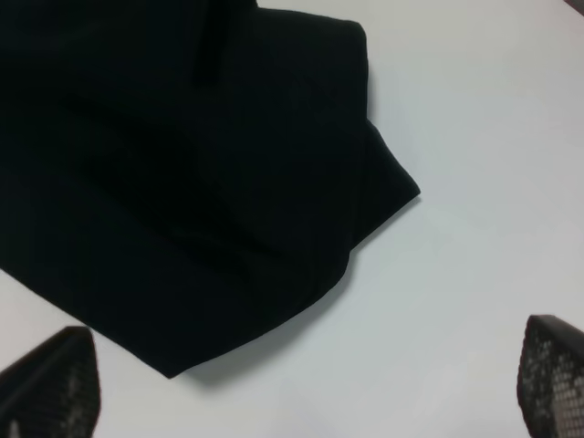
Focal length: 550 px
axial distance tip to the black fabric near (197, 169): 0.189 m
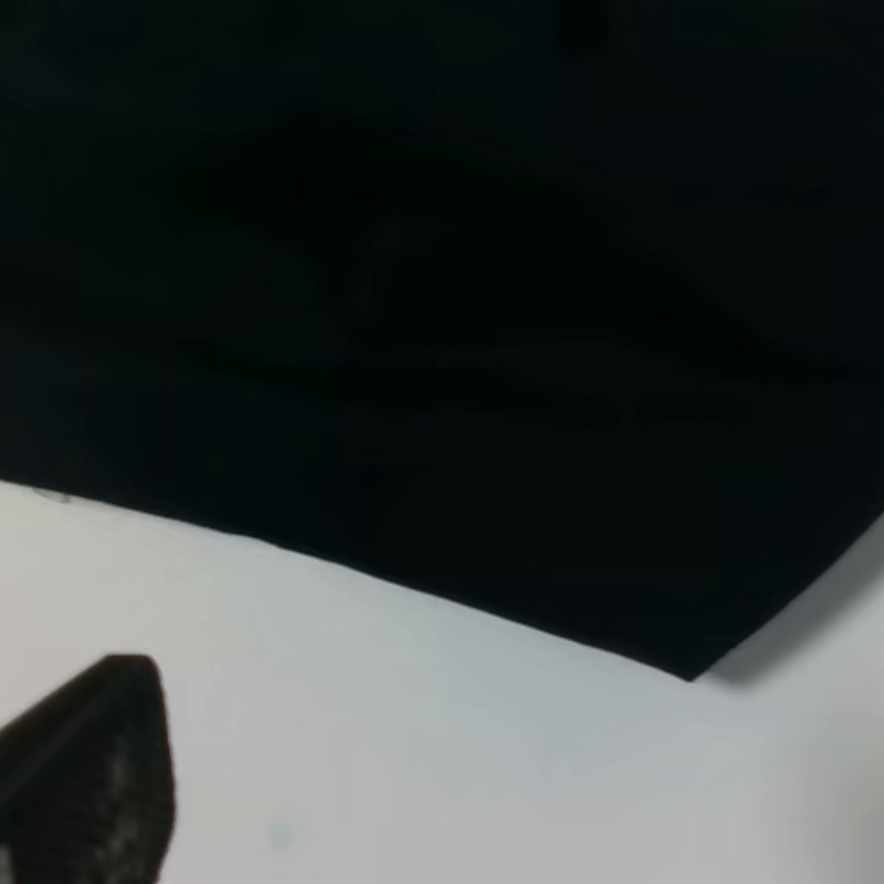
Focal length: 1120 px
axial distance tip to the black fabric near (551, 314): 0.199 m
